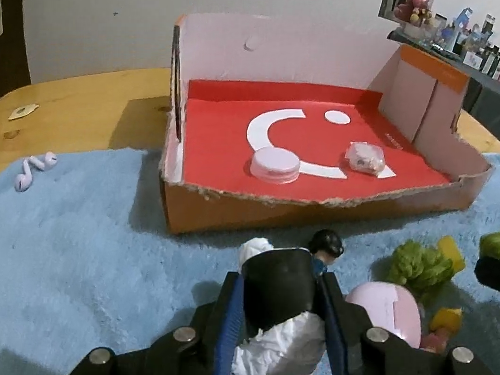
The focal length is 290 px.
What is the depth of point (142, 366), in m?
0.065
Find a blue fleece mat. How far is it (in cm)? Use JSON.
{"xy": [67, 257], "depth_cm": 15.3}
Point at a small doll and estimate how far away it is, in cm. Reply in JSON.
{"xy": [328, 245], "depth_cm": 17.6}
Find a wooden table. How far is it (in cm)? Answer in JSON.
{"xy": [91, 100], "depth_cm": 32.2}
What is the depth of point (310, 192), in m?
0.225
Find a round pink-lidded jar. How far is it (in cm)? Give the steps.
Location: (274, 164)
Endpoints: (251, 160), (299, 170)
Apparent span = sqrt((299 - 251)^2 + (170 - 160)^2) = 49 px
Actual span ≈ 3.9 cm
Distance = focal length * actual span / apparent span = 290 * 3.9 / 49 = 23.1 cm
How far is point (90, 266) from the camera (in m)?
0.153
